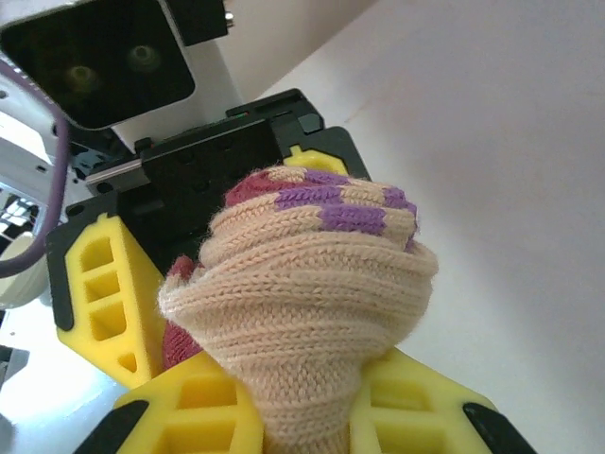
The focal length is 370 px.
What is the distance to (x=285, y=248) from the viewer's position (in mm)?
64

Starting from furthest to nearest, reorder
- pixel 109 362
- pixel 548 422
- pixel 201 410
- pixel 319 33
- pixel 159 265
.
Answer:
pixel 319 33
pixel 548 422
pixel 159 265
pixel 109 362
pixel 201 410

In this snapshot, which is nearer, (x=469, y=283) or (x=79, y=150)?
(x=79, y=150)

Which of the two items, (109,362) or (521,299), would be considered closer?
(109,362)

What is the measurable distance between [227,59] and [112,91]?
57.6 cm

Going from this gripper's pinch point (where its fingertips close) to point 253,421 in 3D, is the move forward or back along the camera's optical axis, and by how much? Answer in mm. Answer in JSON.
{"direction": "back", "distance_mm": 35}

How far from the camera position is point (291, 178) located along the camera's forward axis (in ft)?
0.274

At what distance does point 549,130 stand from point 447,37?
0.647ft

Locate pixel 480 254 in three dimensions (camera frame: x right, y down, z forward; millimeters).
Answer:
(146, 23, 300)

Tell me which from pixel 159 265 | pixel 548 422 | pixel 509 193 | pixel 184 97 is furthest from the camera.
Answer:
pixel 509 193

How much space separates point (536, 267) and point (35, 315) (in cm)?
82.7

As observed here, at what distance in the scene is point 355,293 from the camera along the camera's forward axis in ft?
0.210

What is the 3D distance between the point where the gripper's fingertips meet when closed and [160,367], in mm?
46

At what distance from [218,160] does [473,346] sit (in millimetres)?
231

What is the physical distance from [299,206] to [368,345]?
1.11 inches

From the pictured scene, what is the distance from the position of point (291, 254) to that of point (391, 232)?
0.071ft

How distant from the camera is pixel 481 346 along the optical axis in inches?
10.53

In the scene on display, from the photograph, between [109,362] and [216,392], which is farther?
[109,362]

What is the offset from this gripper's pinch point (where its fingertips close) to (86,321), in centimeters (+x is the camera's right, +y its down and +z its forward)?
(-6.5, -0.6, 1.6)

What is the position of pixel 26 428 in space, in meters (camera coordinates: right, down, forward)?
(-0.401, 0.296, 0.540)

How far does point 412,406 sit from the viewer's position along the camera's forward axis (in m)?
0.064

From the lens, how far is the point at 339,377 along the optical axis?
61 millimetres

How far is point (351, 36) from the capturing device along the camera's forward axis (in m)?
0.566

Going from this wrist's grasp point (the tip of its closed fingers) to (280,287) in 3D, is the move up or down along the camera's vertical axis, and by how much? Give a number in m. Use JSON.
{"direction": "up", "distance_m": 0.024}

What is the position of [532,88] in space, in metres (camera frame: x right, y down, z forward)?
(0.218, -0.130, 0.346)

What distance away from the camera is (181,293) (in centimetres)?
6.7

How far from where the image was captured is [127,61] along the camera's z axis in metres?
0.106
